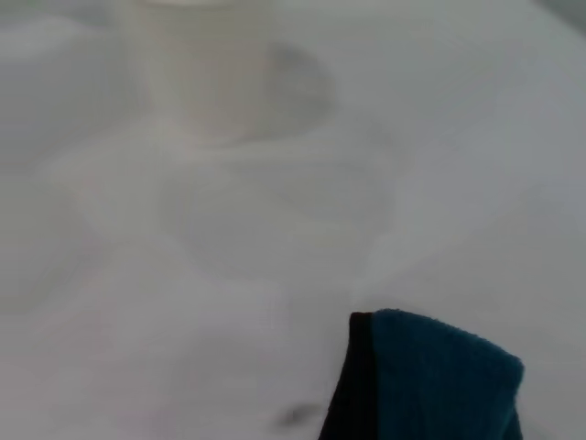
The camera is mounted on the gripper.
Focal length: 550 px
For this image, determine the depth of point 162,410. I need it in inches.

8.4 inches.

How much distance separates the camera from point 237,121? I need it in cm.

28.2 centimetres.

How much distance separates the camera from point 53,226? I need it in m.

0.251 metres.

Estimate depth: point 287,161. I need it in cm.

27.9 centimetres.

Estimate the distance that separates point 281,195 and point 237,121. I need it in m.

0.046 metres.

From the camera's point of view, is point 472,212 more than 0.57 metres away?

No.

